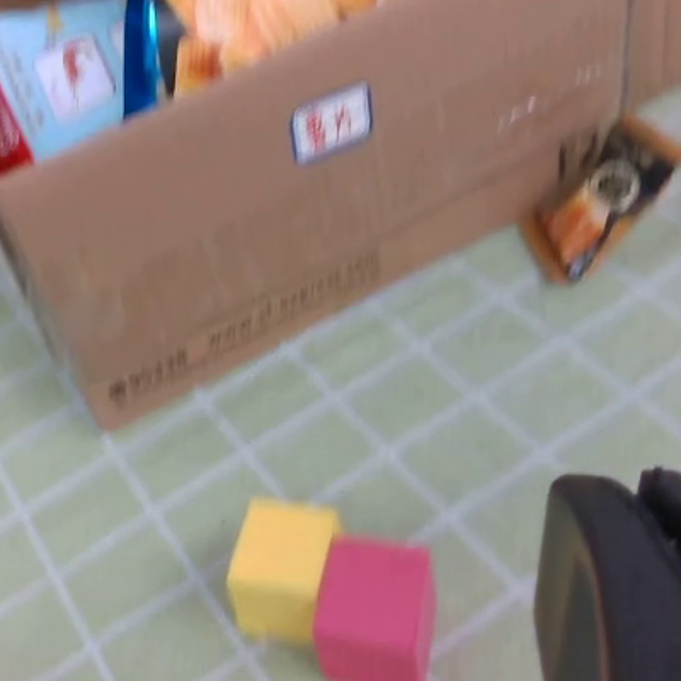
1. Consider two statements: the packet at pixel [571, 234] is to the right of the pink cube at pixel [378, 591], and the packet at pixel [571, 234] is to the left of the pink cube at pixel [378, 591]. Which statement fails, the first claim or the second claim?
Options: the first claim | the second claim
the second claim
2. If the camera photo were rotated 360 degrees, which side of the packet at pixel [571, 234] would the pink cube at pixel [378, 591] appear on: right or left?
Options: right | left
left
